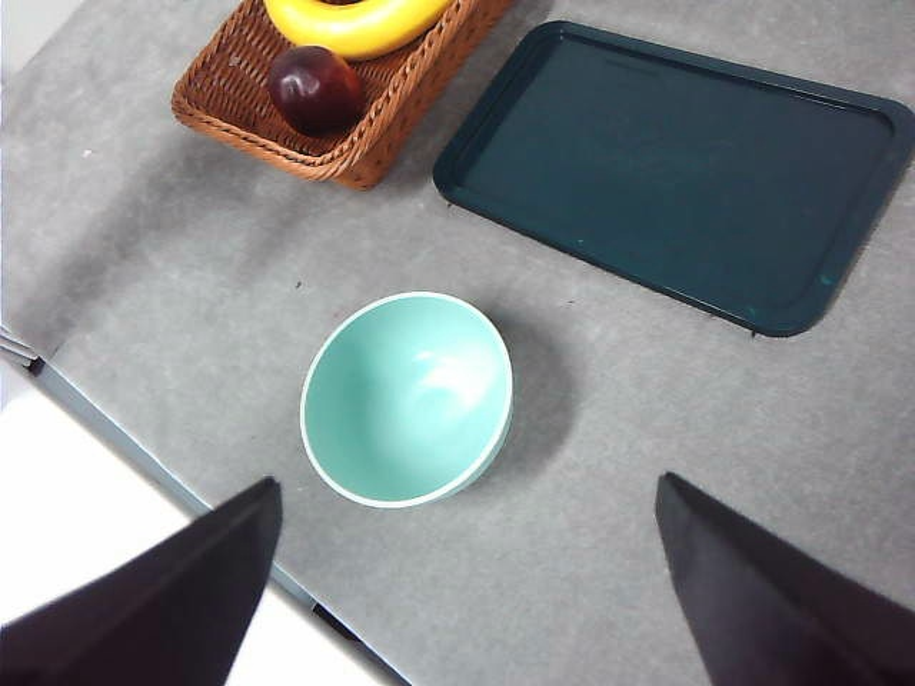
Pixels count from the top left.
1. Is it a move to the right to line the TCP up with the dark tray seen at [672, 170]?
yep
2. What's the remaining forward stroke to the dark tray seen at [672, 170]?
0.312 m
